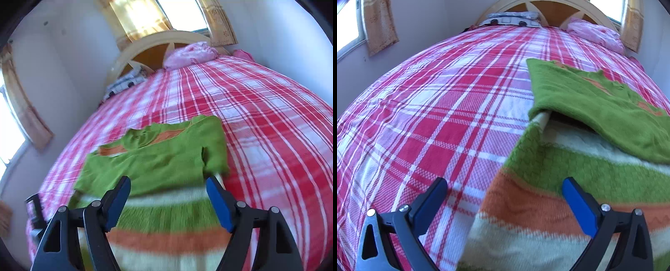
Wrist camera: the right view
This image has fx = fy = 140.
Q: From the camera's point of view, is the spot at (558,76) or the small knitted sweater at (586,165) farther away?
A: The spot at (558,76)
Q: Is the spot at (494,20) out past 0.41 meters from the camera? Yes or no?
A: Yes
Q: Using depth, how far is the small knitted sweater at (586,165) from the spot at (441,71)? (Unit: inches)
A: 12.7 inches
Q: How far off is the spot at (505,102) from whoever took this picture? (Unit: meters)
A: 0.182 meters
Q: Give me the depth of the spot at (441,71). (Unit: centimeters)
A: 27.0 centimeters
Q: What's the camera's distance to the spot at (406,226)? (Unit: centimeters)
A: 4.4 centimeters
